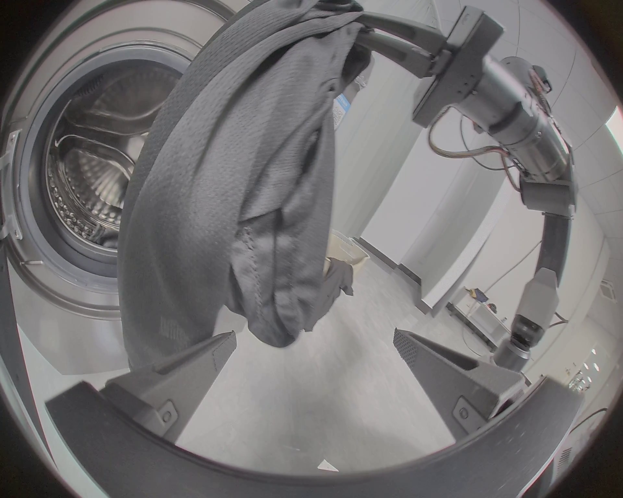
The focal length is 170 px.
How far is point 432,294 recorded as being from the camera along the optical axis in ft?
4.512

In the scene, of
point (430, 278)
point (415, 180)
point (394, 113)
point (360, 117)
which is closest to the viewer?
point (360, 117)

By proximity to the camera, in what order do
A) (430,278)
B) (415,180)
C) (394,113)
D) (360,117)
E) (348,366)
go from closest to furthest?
(348,366) → (360,117) → (394,113) → (430,278) → (415,180)

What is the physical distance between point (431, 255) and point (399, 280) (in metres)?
0.745

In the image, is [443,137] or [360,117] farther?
[443,137]

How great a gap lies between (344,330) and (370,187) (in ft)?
5.153

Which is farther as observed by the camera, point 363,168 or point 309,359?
point 363,168

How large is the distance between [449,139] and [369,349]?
2775mm

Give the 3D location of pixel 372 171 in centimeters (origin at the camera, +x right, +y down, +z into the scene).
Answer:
(63.2, -79.6, 161.3)

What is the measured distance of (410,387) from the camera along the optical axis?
0.610 m

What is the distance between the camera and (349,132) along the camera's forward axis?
1062 millimetres

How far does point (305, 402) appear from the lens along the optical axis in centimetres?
41.7

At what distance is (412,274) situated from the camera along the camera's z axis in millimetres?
2295

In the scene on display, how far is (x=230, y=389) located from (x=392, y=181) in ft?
8.437

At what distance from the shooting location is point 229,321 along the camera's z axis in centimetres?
43.2

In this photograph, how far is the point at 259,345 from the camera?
529 mm

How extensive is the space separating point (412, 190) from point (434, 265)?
3.495 feet

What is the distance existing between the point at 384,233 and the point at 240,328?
2282 mm

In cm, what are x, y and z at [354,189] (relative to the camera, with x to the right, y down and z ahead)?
(42.7, -58.0, 161.0)

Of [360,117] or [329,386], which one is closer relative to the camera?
[329,386]

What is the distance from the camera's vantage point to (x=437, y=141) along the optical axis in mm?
1766

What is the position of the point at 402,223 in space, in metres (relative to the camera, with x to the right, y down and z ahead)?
(1.280, -0.341, 2.193)

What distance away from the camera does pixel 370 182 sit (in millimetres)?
1731
